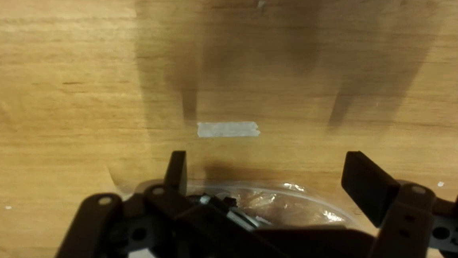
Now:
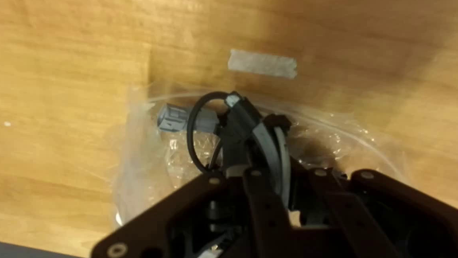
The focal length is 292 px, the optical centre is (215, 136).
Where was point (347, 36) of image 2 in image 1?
[295, 99]
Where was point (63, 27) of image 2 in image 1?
[45, 127]
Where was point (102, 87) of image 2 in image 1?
[89, 167]
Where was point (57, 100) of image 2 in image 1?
[51, 182]
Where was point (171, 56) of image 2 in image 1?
[145, 135]
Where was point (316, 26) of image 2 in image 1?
[267, 96]
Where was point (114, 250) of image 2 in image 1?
on the gripper
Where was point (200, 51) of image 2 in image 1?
[171, 128]
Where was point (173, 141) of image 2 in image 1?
hidden
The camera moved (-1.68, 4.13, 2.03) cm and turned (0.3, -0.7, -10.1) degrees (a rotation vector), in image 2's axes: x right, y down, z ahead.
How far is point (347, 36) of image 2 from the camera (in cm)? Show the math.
Match in image 1: (295, 99)
Lens distortion: small
Without the rotation = (295, 99) rotated by (-0.3, 0.7, 10.1) degrees = (304, 115)
Parallax in y = 115 - 36 = 79 px
Pixels from centre = 115 - 136 = -21 px
Depth = (focal length × move down - pixels from centre × move ahead) / parallax = (292 × 4.13 - (-21) × 2.03) / 79 = (1205.96 - (-42.63)) / 79 = 1248.59 / 79 = 15.8 cm
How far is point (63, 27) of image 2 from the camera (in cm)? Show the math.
Match in image 1: (45, 127)
Lens distortion: small
Without the rotation = (45, 127) rotated by (-0.3, 0.7, 10.1) degrees = (54, 99)
Parallax in y = 99 - 27 = 72 px
Pixels from centre = 99 - 136 = -37 px
Depth = (focal length × move down - pixels from centre × move ahead) / parallax = (292 × 4.13 - (-37) × 2.03) / 72 = (1205.96 - (-75.11)) / 72 = 1281.07 / 72 = 17.8 cm
